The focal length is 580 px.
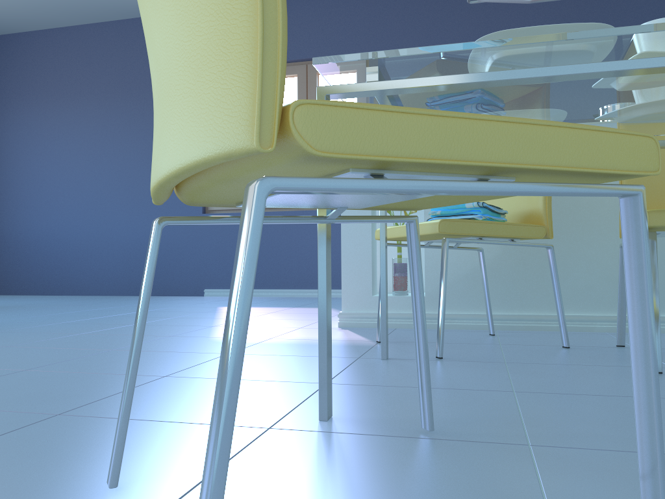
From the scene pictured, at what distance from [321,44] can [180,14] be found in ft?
14.8

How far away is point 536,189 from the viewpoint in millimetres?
484

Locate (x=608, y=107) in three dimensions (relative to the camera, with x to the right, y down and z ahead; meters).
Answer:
(0.57, -0.29, 1.19)

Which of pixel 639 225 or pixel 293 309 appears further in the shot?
pixel 293 309

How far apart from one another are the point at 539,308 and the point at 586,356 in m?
0.63

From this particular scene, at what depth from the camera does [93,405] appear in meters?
1.06

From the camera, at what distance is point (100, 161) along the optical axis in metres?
5.24

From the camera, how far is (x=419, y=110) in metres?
0.44

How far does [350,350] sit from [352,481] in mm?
1051

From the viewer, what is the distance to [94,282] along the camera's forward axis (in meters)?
5.22

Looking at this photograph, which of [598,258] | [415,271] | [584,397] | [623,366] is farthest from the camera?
[598,258]

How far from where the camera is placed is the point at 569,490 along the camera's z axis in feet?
2.13

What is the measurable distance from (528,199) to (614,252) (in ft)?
1.92

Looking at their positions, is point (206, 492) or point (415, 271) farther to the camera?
point (415, 271)

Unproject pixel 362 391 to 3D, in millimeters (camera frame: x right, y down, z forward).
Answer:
(61, 287, 1166)

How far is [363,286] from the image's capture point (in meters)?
2.38

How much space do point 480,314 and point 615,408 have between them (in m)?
1.24

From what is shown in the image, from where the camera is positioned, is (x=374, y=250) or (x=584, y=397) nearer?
(x=584, y=397)

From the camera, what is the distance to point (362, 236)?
2385 millimetres

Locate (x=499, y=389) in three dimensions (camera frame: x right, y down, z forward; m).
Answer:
(0.34, 0.29, 1.17)

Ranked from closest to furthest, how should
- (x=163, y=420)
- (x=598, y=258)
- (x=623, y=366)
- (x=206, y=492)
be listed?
1. (x=206, y=492)
2. (x=163, y=420)
3. (x=623, y=366)
4. (x=598, y=258)

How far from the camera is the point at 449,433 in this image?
0.87 meters

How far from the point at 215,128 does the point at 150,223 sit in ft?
16.1
